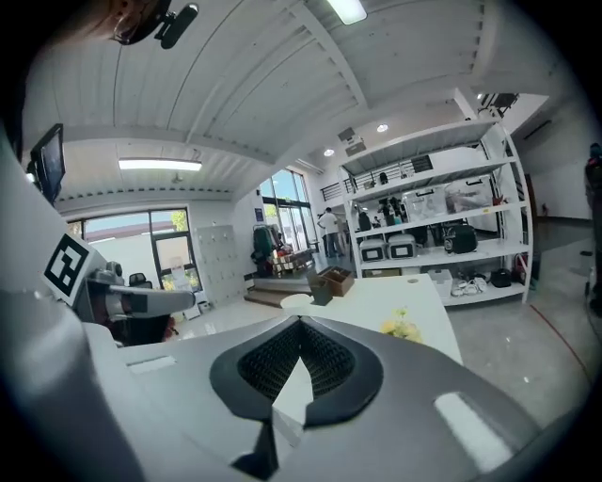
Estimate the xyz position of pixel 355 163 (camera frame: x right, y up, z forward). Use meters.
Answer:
(0.621, 0.938, 1.442)

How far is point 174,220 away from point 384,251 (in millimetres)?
4113

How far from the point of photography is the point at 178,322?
207.6 cm

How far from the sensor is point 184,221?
284.2 centimetres

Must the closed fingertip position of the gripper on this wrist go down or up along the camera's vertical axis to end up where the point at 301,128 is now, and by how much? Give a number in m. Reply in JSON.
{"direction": "up", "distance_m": 1.910}

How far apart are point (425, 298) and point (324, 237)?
407.0cm

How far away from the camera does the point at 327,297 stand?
0.633 meters

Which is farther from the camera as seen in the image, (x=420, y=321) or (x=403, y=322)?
(x=420, y=321)

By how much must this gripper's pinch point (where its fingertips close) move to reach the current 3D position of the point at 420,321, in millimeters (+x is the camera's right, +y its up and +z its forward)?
(372, -180, 218)

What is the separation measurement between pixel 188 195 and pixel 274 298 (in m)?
3.014

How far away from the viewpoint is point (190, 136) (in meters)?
1.174

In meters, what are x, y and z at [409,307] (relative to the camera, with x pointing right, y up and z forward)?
(0.392, -0.225, 0.415)

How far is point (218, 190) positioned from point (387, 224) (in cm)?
376.3

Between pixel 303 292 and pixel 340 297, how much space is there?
5.880 ft

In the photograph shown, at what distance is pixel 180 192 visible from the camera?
2.534 meters

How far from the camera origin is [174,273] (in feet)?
7.095

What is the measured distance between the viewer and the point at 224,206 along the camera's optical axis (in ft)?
11.312

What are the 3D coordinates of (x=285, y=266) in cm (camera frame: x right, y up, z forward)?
(-38.2, -54.0, 345.5)

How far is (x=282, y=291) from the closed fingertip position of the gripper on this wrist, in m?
2.726

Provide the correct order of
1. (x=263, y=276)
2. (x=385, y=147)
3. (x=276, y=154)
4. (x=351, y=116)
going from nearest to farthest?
(x=385, y=147) < (x=351, y=116) < (x=276, y=154) < (x=263, y=276)

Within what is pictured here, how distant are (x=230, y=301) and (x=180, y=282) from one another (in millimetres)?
1164

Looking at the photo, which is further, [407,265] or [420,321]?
[407,265]

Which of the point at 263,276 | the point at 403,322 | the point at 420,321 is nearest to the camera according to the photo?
the point at 403,322

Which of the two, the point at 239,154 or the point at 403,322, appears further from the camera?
the point at 239,154

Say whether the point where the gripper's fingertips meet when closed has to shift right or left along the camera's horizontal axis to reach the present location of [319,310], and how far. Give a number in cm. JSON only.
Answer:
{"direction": "right", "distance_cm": 8.6}

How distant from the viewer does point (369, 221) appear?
4.809 ft

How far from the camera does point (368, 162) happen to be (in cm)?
144.5
